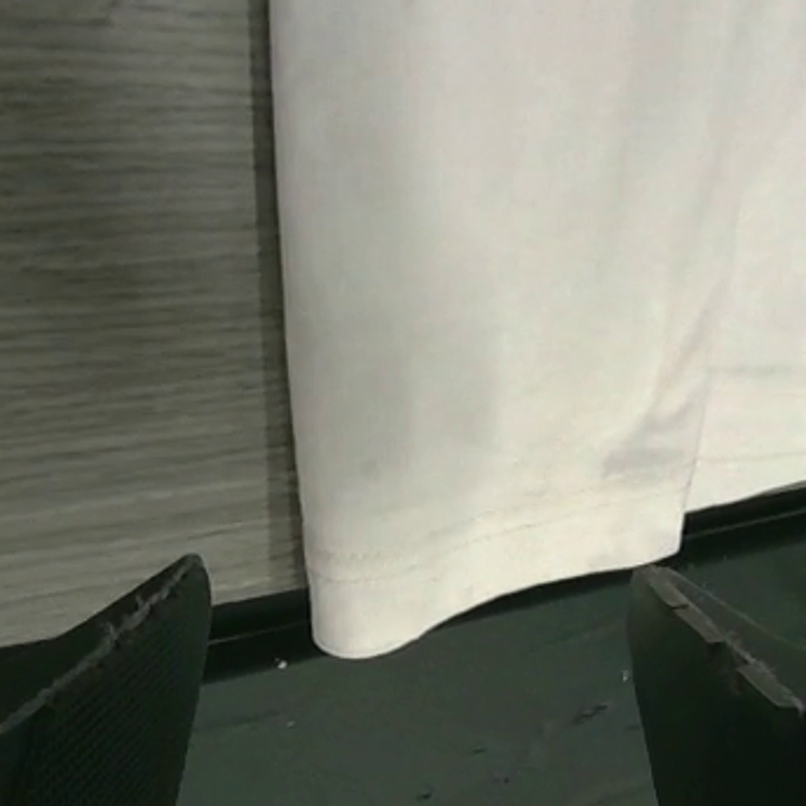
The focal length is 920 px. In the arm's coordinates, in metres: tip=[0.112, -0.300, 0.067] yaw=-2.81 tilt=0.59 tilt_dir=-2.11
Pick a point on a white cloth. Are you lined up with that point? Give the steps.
White cloth: at (668, 200)
Spot straight below the gripper: (327, 474)
Error right in the picture ≈ 0.081 m
Error up in the picture ≈ 0.045 m
Picture right, in the arm's axes = (cos(yaw), sin(yaw)) = (cos(-2.81), sin(-2.81)) = (-0.946, -0.326)
Picture up, in the arm's axes = (-sin(yaw), cos(yaw)) = (0.326, -0.946)
Move = error right × picture right + error up × picture up = 0.081 × (-0.946, -0.326) + 0.045 × (0.326, -0.946) = (-0.062, -0.069) m
New position = tip + move = (0.112, -0.300) + (-0.062, -0.069) = (0.050, -0.369) m
Length of the move = √((-0.062)² + (-0.069)²) = 0.093 m
Lined up (within 0.02 m)? 0.093 ≥ 0.02, so no
